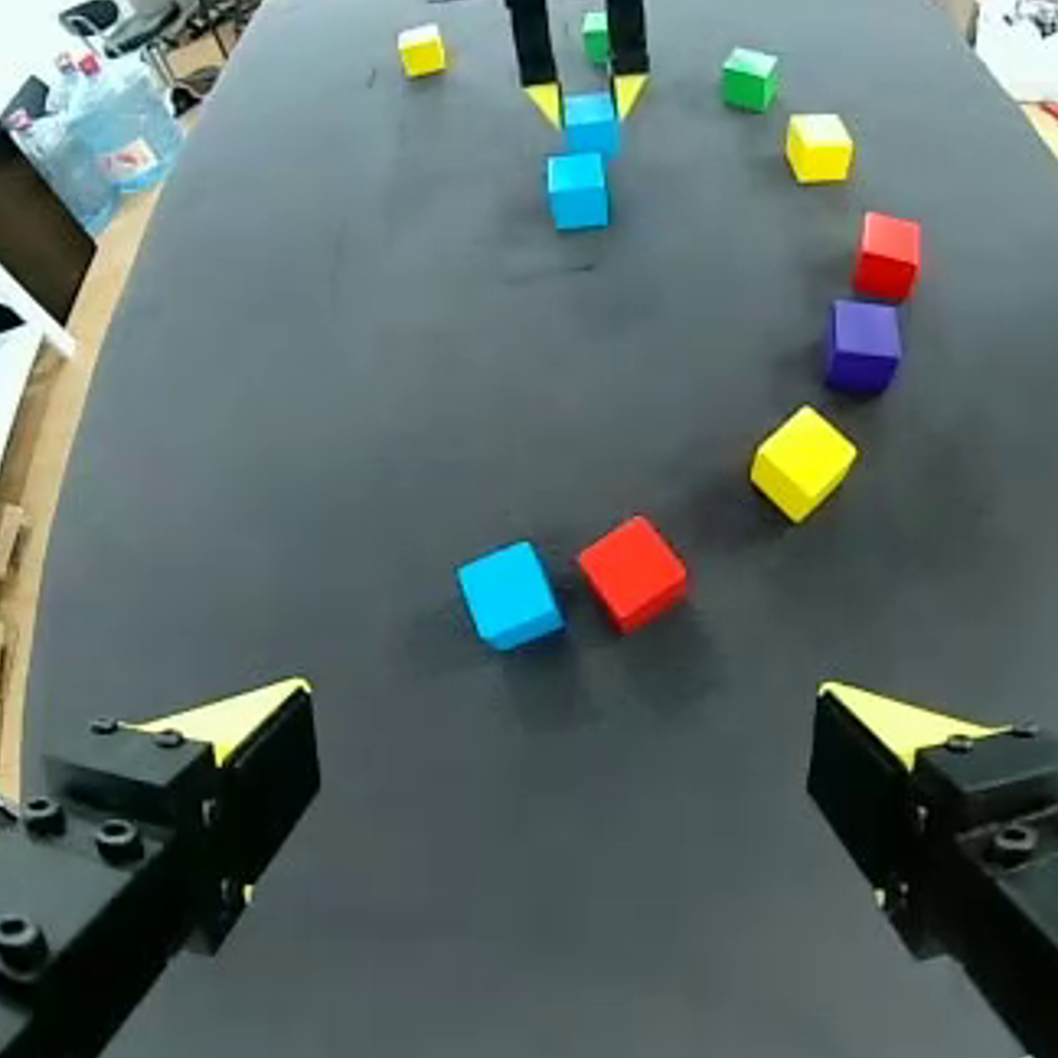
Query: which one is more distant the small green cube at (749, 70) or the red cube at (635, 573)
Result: The small green cube, by depth.
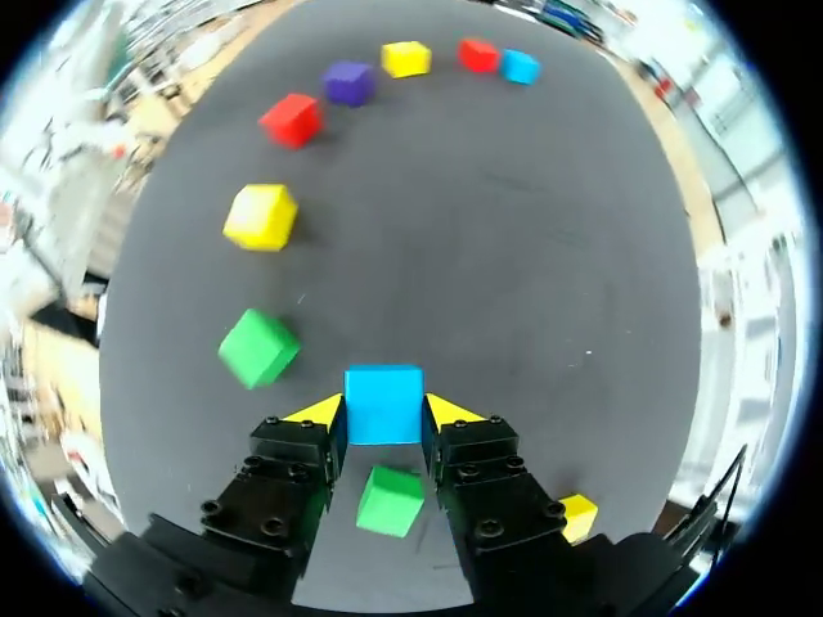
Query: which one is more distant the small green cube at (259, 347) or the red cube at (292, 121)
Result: The red cube, by depth.
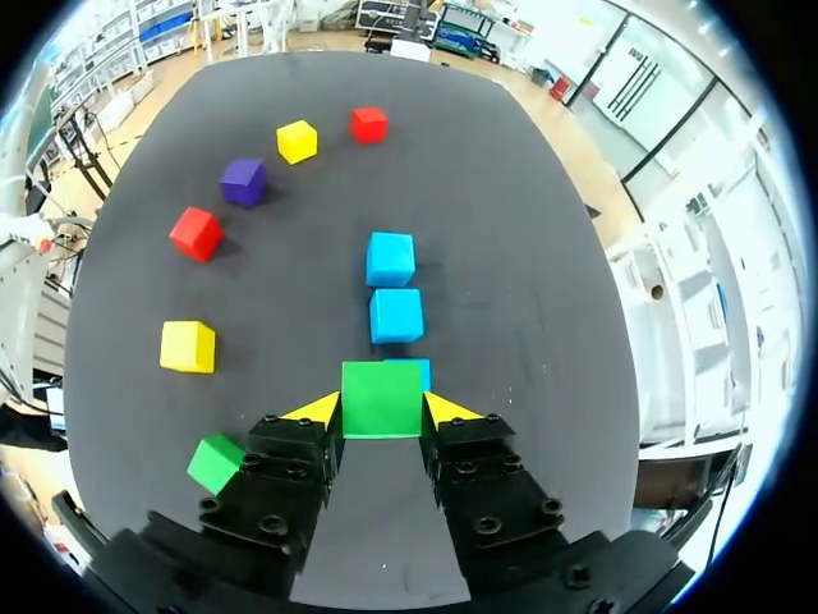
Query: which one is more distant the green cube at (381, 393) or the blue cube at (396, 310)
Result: The blue cube, by depth.
